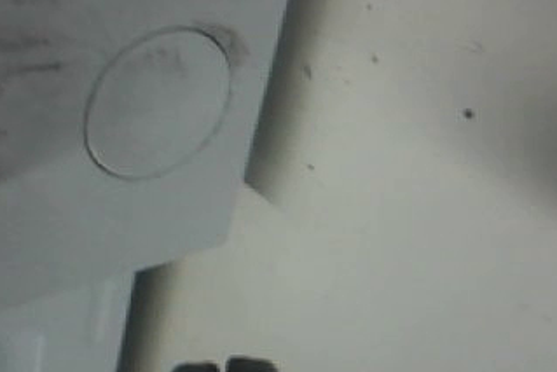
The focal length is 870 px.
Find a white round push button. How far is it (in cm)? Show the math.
Pixel: (159, 98)
Edge pixels: (98, 163), (217, 44)
Size in the image = √((217 − 98)² + (163 − 44)²) = 168 px
True size ≈ 3.4 cm
Depth = focal length × true size / size in the image = 870 × 3.4 / 168 = 17.6 cm
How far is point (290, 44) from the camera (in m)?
0.214
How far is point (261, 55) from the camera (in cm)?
18.9
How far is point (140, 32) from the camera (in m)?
0.166
